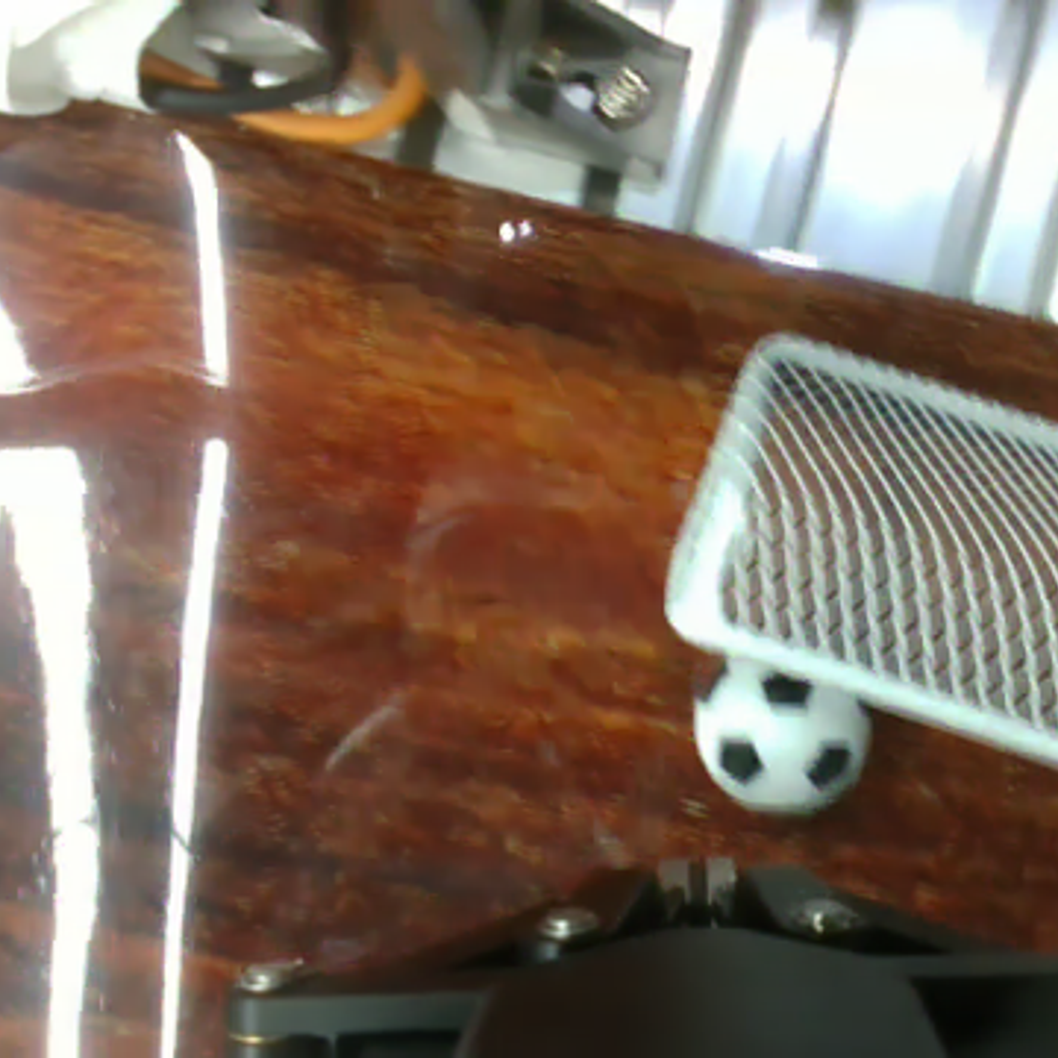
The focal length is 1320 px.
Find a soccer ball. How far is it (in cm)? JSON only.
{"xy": [780, 724], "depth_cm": 25.8}
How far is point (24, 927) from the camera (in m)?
0.288
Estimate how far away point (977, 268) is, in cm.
29.1
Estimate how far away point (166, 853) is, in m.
0.288
